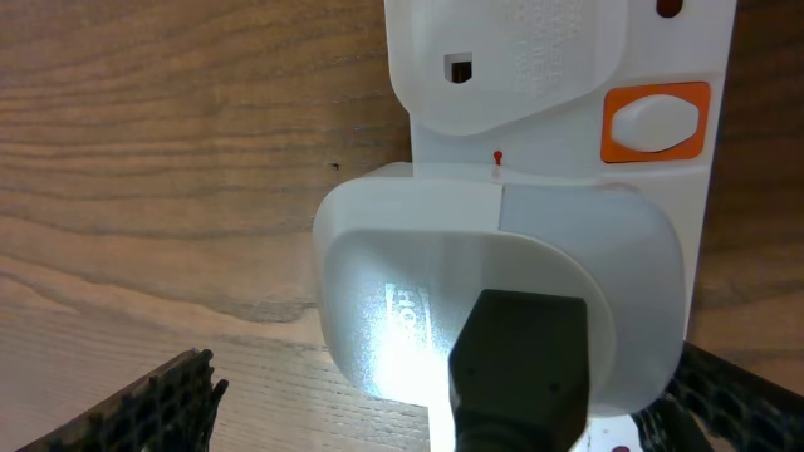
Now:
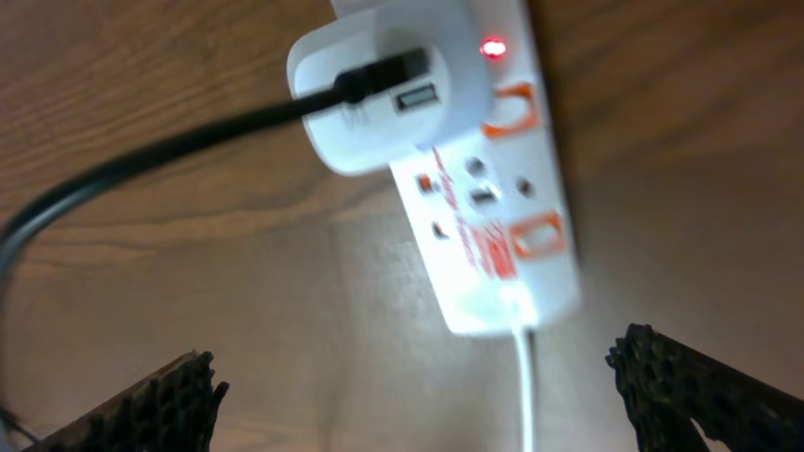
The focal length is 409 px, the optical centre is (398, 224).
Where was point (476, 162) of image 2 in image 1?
hidden
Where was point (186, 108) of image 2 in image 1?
[163, 163]
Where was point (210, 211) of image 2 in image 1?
[160, 291]
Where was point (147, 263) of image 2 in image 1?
[64, 319]
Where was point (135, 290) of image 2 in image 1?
[39, 343]
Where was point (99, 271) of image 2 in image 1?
[0, 308]
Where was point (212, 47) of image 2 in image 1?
[219, 101]
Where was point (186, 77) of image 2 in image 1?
[174, 126]
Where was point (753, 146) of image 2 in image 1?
out of view
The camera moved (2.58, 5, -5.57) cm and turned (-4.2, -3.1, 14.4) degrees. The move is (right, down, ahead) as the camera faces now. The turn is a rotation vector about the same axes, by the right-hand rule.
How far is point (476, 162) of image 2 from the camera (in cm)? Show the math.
Match in image 1: hidden, so can't triangulate
Depth: about 16.3 cm
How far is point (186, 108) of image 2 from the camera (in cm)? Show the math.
Match in image 1: (163, 163)
Lens distortion: small
With the camera's turn undone = (163, 163) rotated by (4.2, 3.1, -14.4) degrees = (178, 191)
Shift in y = 191 - 108 = 83 px
Pixels from centre = 191 - 224 = -33 px
Depth = (focal length * move down - pixels from centre * move ahead) / shift = (409 * 5 - (-33) * (-5.57)) / 83 = (2045 - 183.81) / 83 = 1861.19 / 83 = 22.4 cm
